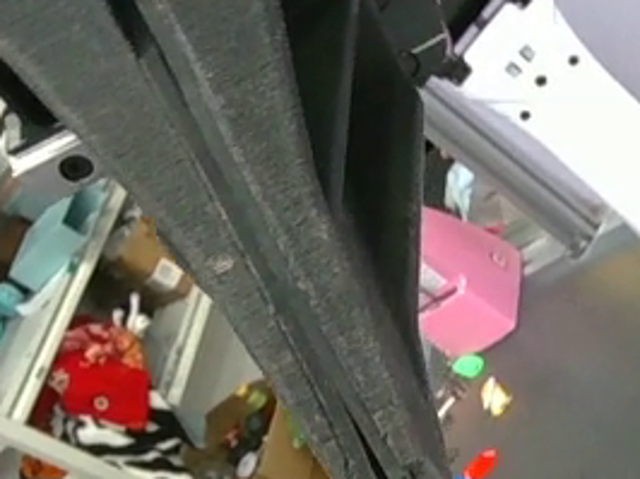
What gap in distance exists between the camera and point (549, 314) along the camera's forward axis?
862mm

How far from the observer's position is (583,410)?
0.751 metres

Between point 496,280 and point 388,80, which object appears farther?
point 496,280

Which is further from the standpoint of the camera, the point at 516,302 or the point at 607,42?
the point at 516,302

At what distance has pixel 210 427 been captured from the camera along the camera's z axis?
231.3 cm

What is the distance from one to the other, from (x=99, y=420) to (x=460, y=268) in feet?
4.342

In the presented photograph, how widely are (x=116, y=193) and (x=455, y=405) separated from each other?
1555mm

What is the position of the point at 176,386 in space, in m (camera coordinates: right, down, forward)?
(-0.323, 0.336, 2.175)

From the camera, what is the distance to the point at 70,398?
2.040 meters

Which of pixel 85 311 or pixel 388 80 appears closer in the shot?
pixel 388 80

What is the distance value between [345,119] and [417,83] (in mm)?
40

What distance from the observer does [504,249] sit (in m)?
0.940

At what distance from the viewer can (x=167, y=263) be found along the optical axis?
7.649 ft

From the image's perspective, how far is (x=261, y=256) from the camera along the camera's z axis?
11.3 centimetres

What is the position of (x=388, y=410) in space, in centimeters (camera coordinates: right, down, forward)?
(0.8, 2.0, 11.0)

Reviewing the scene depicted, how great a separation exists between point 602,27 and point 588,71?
1.021 ft

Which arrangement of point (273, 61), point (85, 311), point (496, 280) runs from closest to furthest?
1. point (273, 61)
2. point (496, 280)
3. point (85, 311)

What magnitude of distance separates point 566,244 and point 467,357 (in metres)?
0.147

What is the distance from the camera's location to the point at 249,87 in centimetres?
11.1

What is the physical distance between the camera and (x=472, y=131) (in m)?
0.825

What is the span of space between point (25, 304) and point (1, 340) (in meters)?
0.109

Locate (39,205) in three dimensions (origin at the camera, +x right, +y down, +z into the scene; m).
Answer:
(-0.654, -0.071, 2.346)

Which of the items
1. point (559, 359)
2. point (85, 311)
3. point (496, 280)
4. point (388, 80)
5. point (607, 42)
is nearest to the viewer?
point (388, 80)
